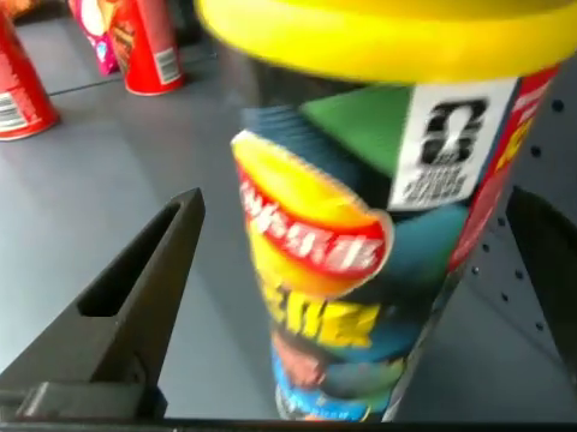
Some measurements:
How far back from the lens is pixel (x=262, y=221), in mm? 89 millimetres
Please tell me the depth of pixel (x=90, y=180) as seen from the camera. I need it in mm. 354 millimetres
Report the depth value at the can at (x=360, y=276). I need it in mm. 88 millimetres
